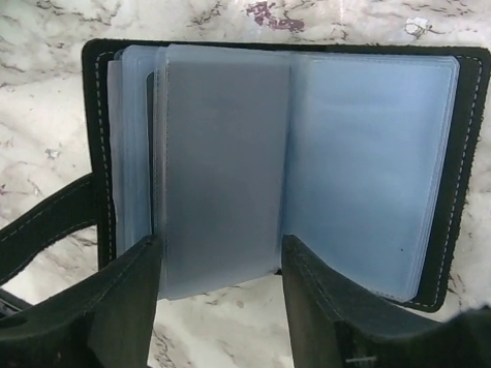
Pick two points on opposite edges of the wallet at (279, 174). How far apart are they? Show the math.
Real span ≈ 13.3 cm
Opposite edges: (93, 171), (468, 179)
Span in pixels = √((468 - 93)² + (179 - 171)²) = 375 px
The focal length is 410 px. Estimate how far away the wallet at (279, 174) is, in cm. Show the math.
Depth = focal length × real span / span in pixels = 410 × 13.3 / 375 = 14.5 cm
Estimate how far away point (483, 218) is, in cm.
15.7
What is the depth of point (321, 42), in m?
0.162
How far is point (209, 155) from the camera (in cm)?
14.3
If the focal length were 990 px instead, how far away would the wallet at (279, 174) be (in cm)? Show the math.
Depth = focal length × real span / span in pixels = 990 × 13.3 / 375 = 35.1 cm
